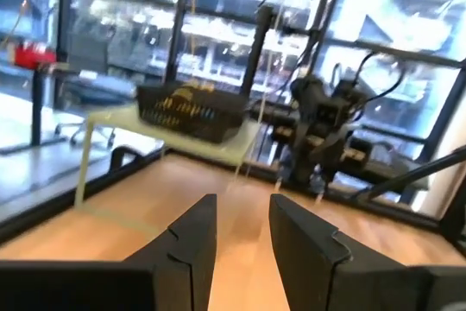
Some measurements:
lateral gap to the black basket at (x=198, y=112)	Left 36 mm.
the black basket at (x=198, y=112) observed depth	371 mm.
